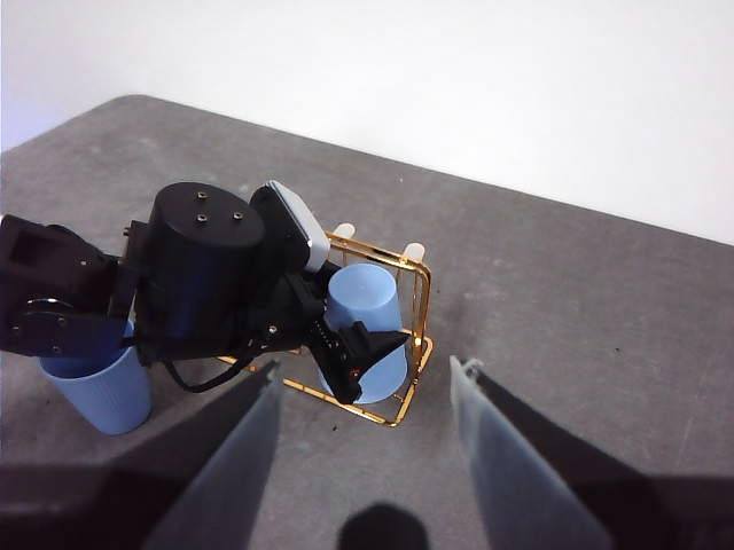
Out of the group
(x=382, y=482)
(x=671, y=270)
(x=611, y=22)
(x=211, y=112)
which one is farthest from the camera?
(x=211, y=112)

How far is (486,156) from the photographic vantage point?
0.84 m

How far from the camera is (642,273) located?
2.327ft

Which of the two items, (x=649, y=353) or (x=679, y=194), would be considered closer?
(x=649, y=353)

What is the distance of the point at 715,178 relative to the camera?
2.375 ft

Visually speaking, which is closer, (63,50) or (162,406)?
(162,406)

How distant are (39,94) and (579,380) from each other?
1.23 m

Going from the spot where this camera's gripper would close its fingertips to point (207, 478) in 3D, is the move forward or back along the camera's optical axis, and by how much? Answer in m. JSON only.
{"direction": "back", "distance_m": 0.042}

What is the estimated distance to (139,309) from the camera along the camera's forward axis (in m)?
0.30

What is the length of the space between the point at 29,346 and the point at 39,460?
280 millimetres

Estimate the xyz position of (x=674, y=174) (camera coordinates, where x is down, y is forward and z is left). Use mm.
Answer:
(-141, 743, -427)

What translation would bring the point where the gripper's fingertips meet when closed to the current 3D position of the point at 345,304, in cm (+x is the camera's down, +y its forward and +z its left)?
(-1.0, 20.7, 2.1)

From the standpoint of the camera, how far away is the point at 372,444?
51.4cm

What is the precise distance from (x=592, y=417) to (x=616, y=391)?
4.9 centimetres

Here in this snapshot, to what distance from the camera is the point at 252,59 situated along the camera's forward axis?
0.90 m

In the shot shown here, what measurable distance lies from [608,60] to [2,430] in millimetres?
817

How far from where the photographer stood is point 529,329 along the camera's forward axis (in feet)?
2.06

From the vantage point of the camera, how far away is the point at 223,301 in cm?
29.9

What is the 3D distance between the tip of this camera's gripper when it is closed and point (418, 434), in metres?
0.42

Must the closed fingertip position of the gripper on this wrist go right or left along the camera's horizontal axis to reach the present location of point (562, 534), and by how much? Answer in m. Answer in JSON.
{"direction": "right", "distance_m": 0.027}

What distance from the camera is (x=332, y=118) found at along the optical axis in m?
0.92

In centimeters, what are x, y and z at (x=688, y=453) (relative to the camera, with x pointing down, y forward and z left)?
(18.0, 51.8, -31.2)

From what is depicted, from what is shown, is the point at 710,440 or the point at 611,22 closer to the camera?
the point at 710,440

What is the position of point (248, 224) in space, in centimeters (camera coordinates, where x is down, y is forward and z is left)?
(-2.9, 30.2, 7.5)

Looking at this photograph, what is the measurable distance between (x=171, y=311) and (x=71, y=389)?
0.22m

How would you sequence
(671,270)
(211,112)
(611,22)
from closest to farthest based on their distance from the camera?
(611,22), (671,270), (211,112)

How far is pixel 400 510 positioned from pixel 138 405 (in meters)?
0.27
